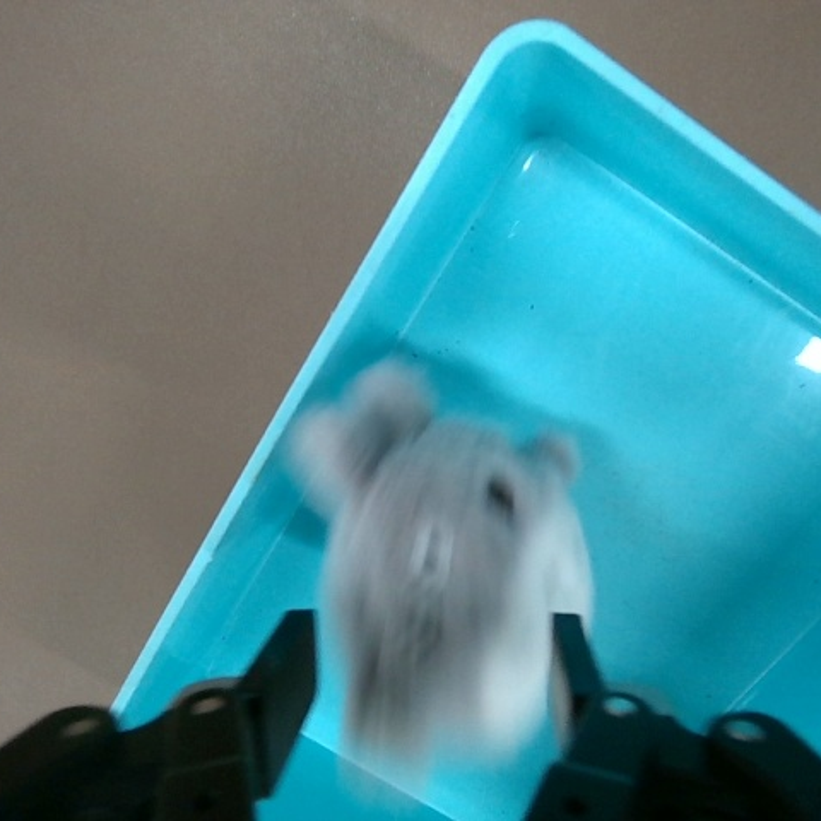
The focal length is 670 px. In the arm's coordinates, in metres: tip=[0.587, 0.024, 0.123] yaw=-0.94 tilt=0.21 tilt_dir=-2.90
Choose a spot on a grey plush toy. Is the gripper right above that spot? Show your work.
Grey plush toy: pixel (442, 565)
Spot straight below the gripper: (438, 632)
Gap right in the picture ≈ 0.001 m
Gap up in the picture ≈ 0.018 m
Picture right, in the arm's axes = (cos(yaw), sin(yaw)) = (cos(-0.94), sin(-0.94)) = (0.590, -0.808)
Picture up, in the arm's axes = (-sin(yaw), cos(yaw)) = (0.808, 0.590)
Move = gap right × picture right + gap up × picture up = 0.001 × (0.590, -0.808) + 0.018 × (0.808, 0.590) = (0.015, 0.010) m
New position = tip + move = (0.587, 0.024) + (0.015, 0.010) = (0.602, 0.034) m
Distance to move = √(0.015² + 0.010²) = 0.018 m
Lined up (within 0.02 m)? 0.018 < 0.02, so yes
